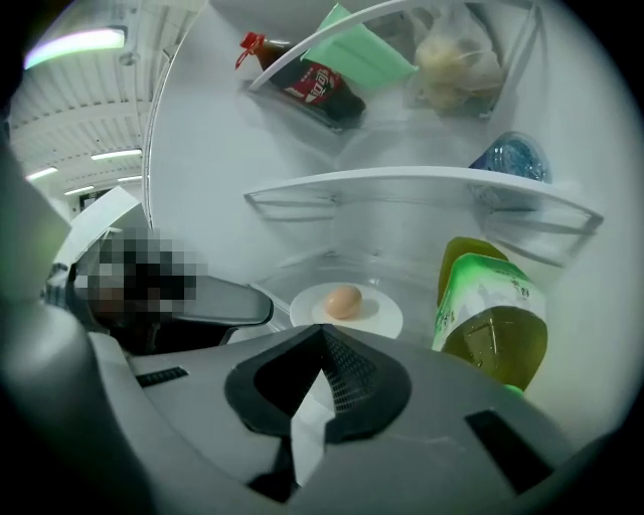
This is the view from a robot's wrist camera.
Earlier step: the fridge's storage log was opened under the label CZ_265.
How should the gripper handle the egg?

Grip it gently and lift it slowly so the shell doesn't crack.

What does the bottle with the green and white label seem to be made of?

Clear plastic

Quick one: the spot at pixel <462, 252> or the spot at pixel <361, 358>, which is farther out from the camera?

The spot at pixel <462, 252> is the more distant one.

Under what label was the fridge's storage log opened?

CZ_265

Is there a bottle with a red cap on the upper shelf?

Yes, a bottle with a red cap is on the upper shelf.

